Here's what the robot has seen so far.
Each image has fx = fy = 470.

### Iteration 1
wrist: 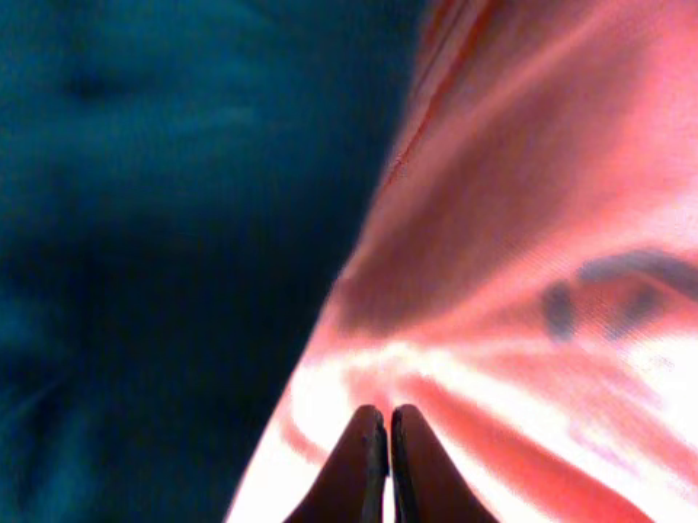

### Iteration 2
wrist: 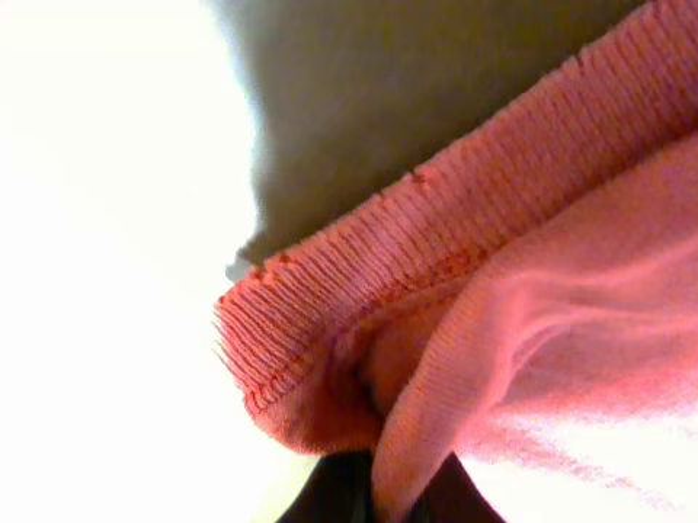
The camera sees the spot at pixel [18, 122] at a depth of 72 mm.
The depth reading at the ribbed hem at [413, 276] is 75 mm.
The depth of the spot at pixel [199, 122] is 67 mm.
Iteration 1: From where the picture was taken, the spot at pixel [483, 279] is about 117 mm away.
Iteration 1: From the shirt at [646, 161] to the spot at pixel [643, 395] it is 55 mm.
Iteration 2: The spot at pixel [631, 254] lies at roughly 67 mm from the camera.
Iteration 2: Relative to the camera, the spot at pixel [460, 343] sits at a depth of 76 mm.
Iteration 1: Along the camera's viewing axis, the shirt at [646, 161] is 95 mm out.
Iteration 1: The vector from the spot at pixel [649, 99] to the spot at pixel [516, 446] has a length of 84 mm.
